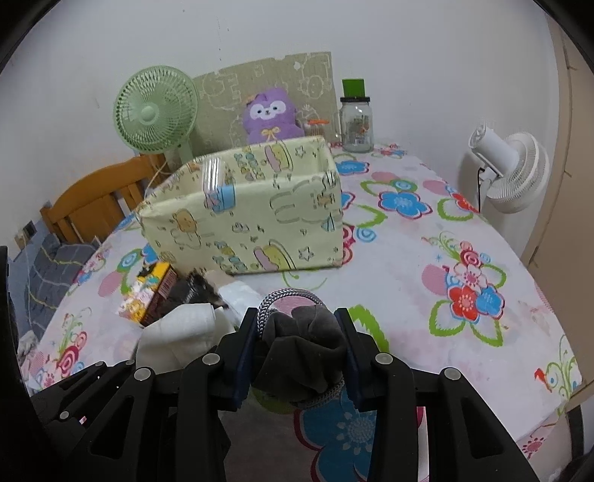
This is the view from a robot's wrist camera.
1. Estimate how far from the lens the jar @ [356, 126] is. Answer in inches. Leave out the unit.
18.9
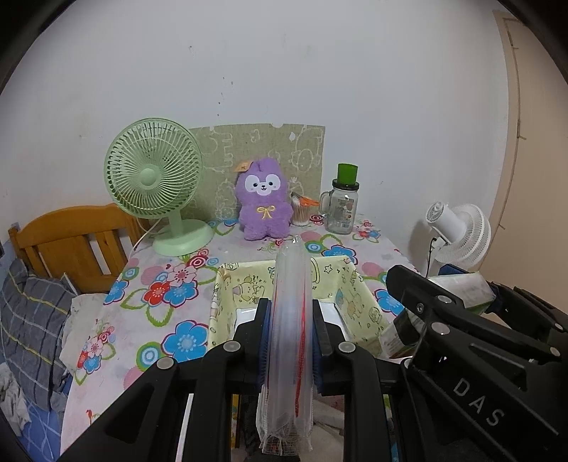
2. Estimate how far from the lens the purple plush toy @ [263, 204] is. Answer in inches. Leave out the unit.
20.6
